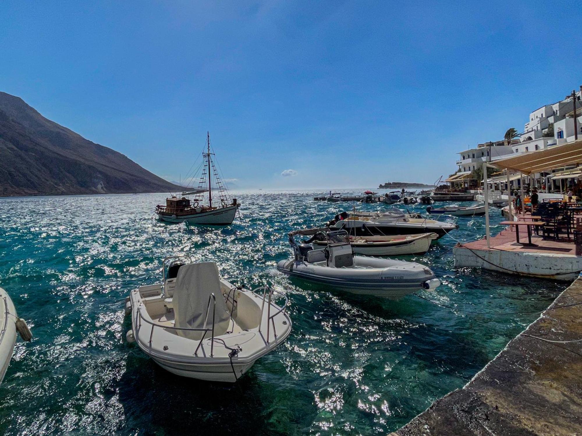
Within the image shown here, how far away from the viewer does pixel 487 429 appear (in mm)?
3047

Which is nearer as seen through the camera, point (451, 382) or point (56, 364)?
point (451, 382)

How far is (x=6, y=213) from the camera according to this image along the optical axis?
59.5 meters

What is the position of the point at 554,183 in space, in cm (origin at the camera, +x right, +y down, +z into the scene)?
(3575, -468, 4194)

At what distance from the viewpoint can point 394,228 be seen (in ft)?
64.1

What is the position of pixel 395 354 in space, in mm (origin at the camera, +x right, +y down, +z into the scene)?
(2306, 3009, 6793)

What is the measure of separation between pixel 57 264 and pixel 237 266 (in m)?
10.0

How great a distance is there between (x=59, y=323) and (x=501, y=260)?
1461cm

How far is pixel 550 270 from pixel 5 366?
46.1ft

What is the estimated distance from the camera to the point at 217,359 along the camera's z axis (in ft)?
16.2

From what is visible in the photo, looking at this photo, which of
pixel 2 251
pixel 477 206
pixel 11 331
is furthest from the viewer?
pixel 477 206

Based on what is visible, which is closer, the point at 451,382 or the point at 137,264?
the point at 451,382

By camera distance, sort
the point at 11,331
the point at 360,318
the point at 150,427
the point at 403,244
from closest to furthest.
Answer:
1. the point at 150,427
2. the point at 11,331
3. the point at 360,318
4. the point at 403,244

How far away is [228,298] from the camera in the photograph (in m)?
7.55

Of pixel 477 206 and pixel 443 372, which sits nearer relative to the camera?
pixel 443 372

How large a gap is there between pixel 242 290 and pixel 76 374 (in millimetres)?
3827

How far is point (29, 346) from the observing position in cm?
766

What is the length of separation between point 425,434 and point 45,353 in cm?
846

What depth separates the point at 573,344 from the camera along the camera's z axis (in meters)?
4.58

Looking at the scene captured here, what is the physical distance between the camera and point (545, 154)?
1072 cm

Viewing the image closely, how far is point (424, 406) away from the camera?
202 inches

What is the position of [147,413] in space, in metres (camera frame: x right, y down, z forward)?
(-2.43, 3.33, 5.26)

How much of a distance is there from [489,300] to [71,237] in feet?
104
